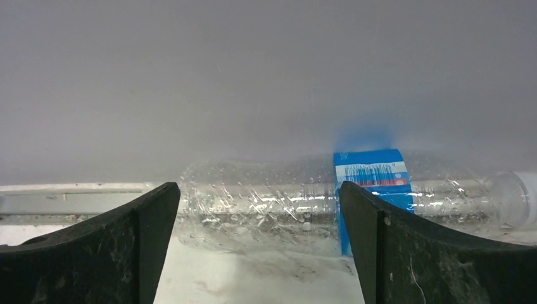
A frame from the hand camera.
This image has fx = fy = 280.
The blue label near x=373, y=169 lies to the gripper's right.
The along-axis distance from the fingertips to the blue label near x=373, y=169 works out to 0.01 m.
